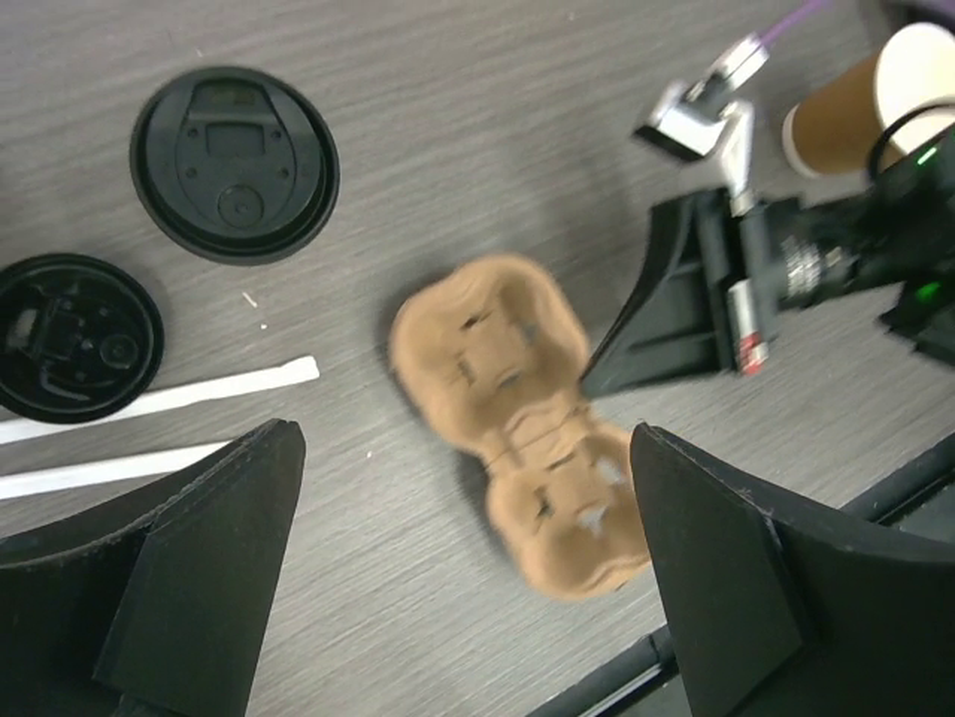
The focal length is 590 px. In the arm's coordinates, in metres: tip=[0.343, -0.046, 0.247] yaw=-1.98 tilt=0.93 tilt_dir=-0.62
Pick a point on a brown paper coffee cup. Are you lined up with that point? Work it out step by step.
Brown paper coffee cup: at (833, 127)
Going straight down, the gripper lands at: (369, 399)
Error right in the picture ≈ 0.320 m
Error up in the picture ≈ 0.191 m
Picture right, in the arm's axes = (cos(yaw), sin(yaw)) = (cos(-1.98), sin(-1.98)) = (-0.398, -0.917)
Picture up, in the arm's axes = (-sin(yaw), cos(yaw)) = (0.917, -0.398)
Move = error right × picture right + error up × picture up = 0.320 × (-0.398, -0.917) + 0.191 × (0.917, -0.398) = (0.048, -0.369) m
New position = tip + move = (0.343, -0.046) + (0.048, -0.369) = (0.391, -0.415) m
Length of the move = √(0.048² + (-0.369)²) = 0.372 m
Lined up (within 0.02 m)? 0.372 ≥ 0.02, so no
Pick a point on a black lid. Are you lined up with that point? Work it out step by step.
Black lid: at (233, 157)
Going straight down, the gripper lands at: (369, 399)
Error right in the picture ≈ -0.070 m
Error up in the picture ≈ 0.109 m
Picture right, in the arm's axes = (cos(yaw), sin(yaw)) = (cos(-1.98), sin(-1.98)) = (-0.398, -0.917)
Picture up, in the arm's axes = (-sin(yaw), cos(yaw)) = (0.917, -0.398)
Move = error right × picture right + error up × picture up = -0.070 × (-0.398, -0.917) + 0.109 × (0.917, -0.398) = (0.128, 0.021) m
New position = tip + move = (0.343, -0.046) + (0.128, 0.021) = (0.471, -0.025) m
Length of the move = √(0.128² + 0.021²) = 0.130 m
Lined up (within 0.02 m)? 0.130 ≥ 0.02, so no
